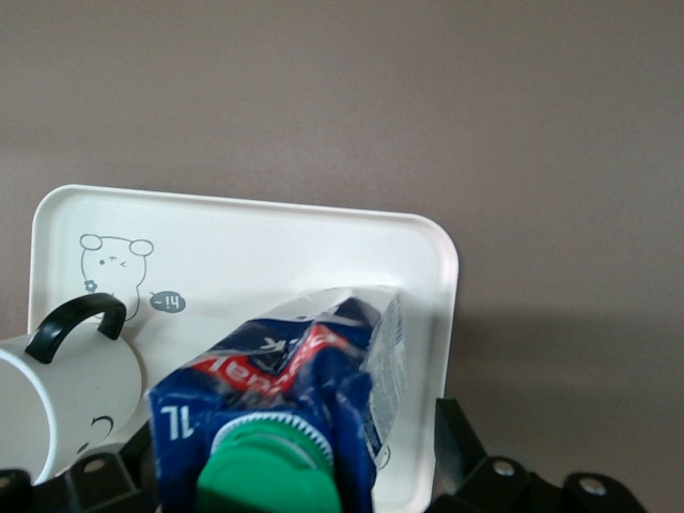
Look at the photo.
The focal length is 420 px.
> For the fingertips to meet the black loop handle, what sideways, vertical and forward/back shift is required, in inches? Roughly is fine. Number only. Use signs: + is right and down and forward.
[-6, -1, 3]
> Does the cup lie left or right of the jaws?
left
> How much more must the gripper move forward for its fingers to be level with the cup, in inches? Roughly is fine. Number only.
3
